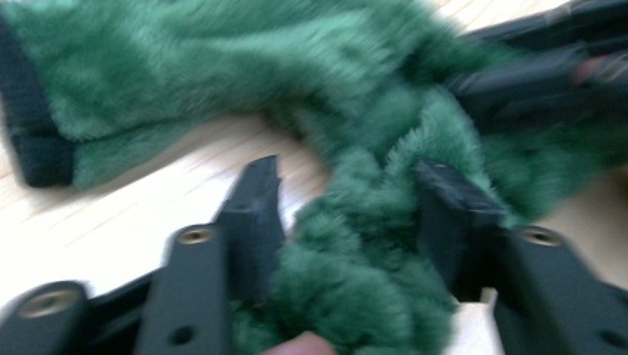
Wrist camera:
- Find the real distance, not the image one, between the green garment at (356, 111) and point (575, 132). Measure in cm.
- Approximately 8 cm
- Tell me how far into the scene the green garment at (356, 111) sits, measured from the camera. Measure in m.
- Approximately 0.10 m
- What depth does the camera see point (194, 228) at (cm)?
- Approximately 7 cm
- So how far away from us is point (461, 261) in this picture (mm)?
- Approximately 67 mm
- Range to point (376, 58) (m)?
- Approximately 0.10 m
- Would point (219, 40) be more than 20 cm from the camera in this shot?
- No
